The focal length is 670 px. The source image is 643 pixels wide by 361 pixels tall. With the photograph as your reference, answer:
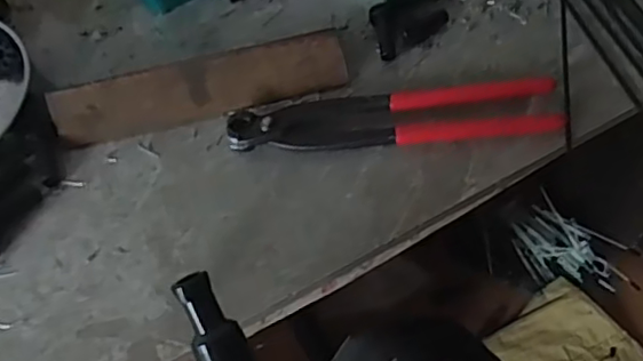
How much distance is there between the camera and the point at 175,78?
428 millimetres

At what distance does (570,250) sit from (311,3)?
0.798 metres

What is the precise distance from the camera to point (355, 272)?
38.5cm

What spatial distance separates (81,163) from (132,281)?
92 mm

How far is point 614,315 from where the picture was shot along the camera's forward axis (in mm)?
1102

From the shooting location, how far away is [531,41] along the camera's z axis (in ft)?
1.398

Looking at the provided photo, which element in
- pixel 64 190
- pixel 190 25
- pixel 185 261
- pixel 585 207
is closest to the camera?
pixel 185 261

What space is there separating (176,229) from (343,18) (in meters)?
0.185

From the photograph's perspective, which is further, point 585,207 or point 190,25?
point 585,207

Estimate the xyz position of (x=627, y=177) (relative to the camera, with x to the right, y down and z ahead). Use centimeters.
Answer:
(45.5, -0.4, 95.0)

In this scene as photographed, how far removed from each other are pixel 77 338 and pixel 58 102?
0.147 meters

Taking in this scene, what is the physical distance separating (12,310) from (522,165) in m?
0.298

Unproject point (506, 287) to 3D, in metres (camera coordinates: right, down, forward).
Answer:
(0.329, 0.190, 1.159)

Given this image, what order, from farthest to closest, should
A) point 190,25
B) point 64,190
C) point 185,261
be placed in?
1. point 190,25
2. point 64,190
3. point 185,261

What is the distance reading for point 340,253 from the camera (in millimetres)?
375

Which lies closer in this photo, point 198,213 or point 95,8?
point 198,213

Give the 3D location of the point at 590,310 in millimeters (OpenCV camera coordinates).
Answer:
(460, 221, 1099)

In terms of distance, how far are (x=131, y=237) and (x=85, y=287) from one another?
36mm

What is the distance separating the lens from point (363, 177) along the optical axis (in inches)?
15.46

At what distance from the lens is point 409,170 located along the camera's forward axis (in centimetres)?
39.1

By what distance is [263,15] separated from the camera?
0.476 meters

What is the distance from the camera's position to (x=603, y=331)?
108.6 centimetres
